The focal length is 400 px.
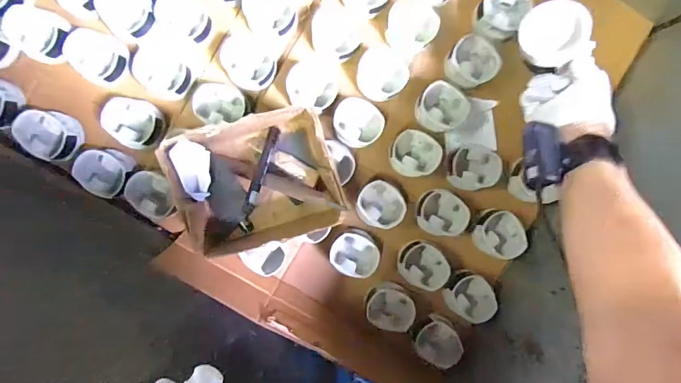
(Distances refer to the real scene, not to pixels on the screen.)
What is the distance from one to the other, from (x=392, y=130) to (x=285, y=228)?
240 millimetres

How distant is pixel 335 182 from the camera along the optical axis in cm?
53.0

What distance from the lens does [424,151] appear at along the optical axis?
642 mm

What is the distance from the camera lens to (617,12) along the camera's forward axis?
695mm

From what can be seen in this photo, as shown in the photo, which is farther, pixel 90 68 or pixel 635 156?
pixel 90 68

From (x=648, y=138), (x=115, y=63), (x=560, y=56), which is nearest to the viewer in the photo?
(x=560, y=56)

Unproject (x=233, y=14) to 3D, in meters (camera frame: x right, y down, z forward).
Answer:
(-0.173, -0.287, 0.650)

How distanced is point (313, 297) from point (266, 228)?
15.7cm

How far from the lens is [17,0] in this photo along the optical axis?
599 millimetres

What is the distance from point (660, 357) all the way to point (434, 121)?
0.45 m

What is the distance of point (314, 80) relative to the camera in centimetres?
63.8

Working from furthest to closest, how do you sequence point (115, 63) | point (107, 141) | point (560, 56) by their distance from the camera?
1. point (107, 141)
2. point (115, 63)
3. point (560, 56)

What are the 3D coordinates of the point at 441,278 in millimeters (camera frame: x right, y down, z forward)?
(160, 139, 638)

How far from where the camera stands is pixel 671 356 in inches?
9.43

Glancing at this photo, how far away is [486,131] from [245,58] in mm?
409

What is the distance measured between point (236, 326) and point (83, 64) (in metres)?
0.46

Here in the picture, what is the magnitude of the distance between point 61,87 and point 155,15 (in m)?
0.20

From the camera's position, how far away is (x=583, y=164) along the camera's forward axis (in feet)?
1.32

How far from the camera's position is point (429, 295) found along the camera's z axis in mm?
671

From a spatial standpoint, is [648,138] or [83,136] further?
[83,136]

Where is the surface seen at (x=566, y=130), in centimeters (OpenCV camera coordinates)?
(24.8, -6.7, 44.0)

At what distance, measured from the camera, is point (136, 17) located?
63.7cm

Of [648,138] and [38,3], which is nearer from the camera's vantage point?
[648,138]
